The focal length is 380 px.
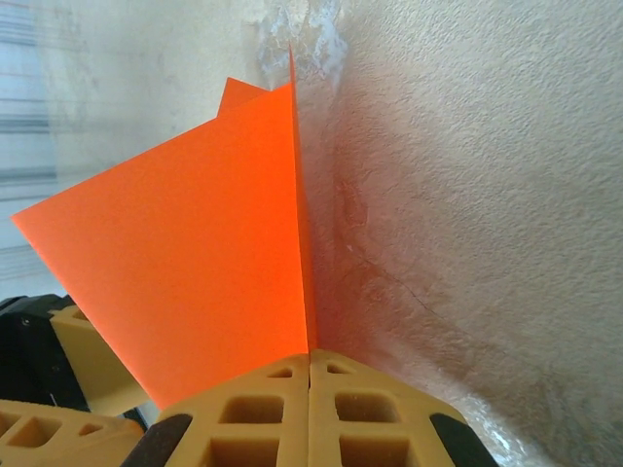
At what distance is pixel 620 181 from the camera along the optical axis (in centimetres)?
6.3

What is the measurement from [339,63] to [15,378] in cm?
18.6

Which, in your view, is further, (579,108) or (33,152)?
(33,152)

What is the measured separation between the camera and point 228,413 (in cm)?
6.8

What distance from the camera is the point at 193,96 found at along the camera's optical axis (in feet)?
0.57

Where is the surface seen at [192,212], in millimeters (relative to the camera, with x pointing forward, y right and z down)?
(105, -32, -5)

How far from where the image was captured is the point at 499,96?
0.07 m

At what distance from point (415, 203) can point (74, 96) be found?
0.39 meters

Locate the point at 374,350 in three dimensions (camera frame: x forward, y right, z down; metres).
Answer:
(0.113, 0.019, 0.035)

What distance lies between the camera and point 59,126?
45.0cm

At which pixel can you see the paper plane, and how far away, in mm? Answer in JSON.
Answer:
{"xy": [185, 262], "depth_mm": 107}

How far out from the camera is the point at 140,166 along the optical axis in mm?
105

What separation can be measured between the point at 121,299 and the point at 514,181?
0.344 feet

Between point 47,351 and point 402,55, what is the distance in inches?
7.33

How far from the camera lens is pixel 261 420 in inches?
2.87

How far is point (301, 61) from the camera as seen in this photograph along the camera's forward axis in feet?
0.38

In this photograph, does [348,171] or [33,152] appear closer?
[348,171]

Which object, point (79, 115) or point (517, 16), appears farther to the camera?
point (79, 115)
